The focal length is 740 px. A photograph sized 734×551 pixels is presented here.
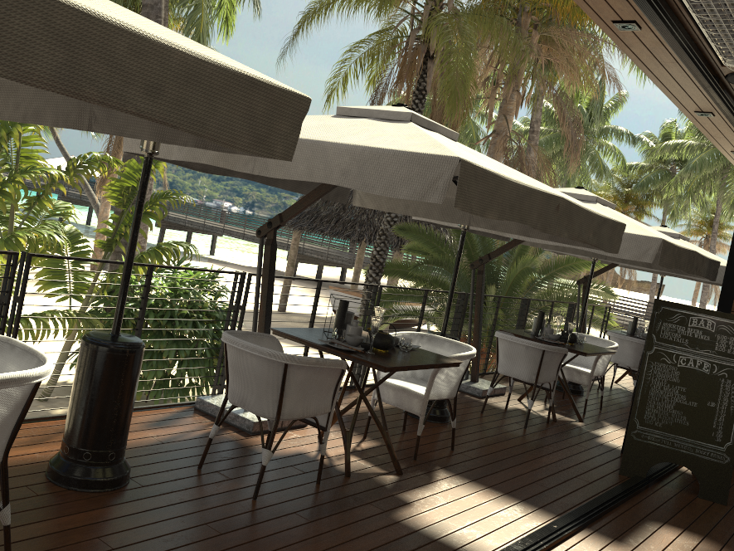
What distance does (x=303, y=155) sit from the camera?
3610 millimetres

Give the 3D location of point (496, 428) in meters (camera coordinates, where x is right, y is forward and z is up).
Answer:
(1.13, 6.50, -1.33)

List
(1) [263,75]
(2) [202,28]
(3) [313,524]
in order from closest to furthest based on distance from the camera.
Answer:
(1) [263,75], (3) [313,524], (2) [202,28]

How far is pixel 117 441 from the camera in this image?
3630mm

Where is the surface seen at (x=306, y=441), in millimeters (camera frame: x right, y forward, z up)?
(-410, 5012, -1122)

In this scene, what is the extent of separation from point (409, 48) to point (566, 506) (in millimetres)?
10499

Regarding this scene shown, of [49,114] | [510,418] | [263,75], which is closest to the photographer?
[263,75]

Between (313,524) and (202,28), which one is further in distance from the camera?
(202,28)

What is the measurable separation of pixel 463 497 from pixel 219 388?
2.00 meters

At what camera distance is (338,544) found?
3551 millimetres

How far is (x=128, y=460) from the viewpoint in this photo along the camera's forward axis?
4.03 meters

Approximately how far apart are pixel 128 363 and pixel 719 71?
4.15 metres

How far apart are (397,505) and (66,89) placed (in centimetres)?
320

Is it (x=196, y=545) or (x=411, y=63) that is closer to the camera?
(x=196, y=545)

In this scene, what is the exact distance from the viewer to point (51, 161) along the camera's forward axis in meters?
55.6

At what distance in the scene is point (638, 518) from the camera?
486 centimetres

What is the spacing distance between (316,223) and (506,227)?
18302 mm

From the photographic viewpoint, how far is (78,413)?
356 centimetres

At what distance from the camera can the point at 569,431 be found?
275 inches

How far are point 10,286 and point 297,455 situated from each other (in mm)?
1988

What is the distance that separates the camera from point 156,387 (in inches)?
422

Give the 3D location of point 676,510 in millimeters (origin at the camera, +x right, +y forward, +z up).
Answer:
(2138, 5195, -1623)

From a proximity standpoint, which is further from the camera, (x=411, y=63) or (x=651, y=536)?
(x=411, y=63)
